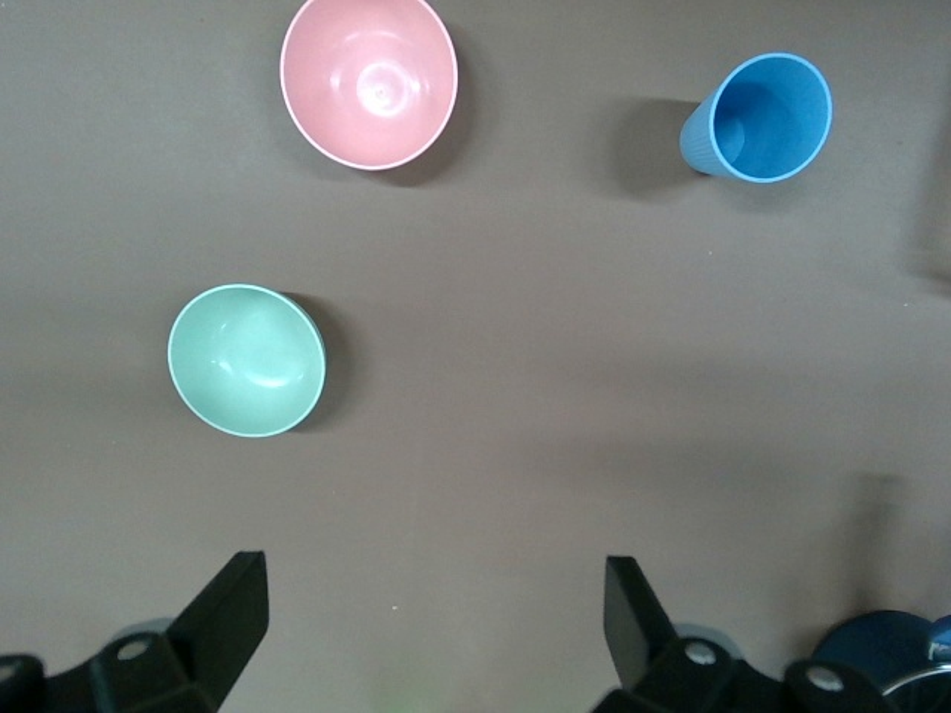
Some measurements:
Input: How wide is the green bowl at (245, 349) from the gripper's point of view? I need it in mm.
Output: 132
Input: depth of the green bowl at (245, 349)
I need it in mm.
Output: 539
